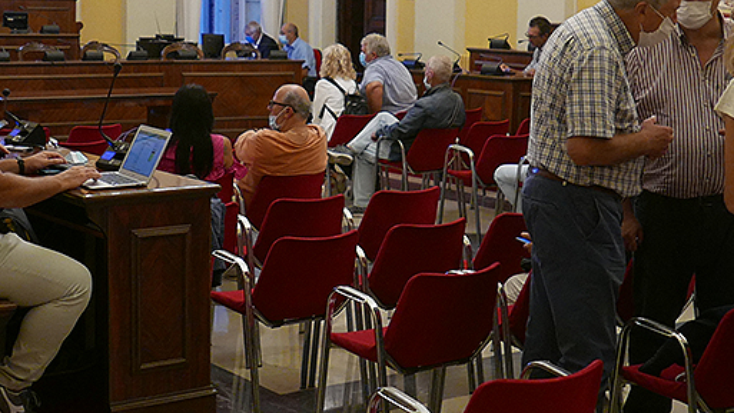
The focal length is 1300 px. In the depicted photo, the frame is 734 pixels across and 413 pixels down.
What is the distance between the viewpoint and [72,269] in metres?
3.64

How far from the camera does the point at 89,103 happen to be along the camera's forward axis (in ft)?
33.5

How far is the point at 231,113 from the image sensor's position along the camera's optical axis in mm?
11342

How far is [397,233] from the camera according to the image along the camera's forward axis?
438 centimetres

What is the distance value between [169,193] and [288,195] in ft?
6.22

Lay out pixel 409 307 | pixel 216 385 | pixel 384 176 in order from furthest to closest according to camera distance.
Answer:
pixel 384 176 > pixel 216 385 > pixel 409 307

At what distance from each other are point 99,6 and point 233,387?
10.3m

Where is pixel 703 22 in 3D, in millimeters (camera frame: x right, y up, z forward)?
(933, 512, 3556)

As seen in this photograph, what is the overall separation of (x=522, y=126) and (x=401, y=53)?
4.84m

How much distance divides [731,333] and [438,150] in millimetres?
4708

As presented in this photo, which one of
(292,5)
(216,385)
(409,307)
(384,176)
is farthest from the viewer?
(292,5)

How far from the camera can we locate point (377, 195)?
5.05 metres

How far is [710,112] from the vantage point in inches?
141

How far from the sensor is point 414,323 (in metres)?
3.68

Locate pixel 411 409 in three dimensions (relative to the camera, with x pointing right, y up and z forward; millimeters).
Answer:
(96, -433, 2788)

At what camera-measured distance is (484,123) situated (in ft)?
28.3

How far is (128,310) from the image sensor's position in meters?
3.78

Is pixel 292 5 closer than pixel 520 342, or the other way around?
pixel 520 342

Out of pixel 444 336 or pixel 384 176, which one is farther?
pixel 384 176

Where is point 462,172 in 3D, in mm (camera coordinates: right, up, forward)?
(594, 213, 8016)

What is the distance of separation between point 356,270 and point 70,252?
1.08m

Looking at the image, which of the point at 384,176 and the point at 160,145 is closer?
the point at 160,145

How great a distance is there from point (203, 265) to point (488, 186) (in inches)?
182
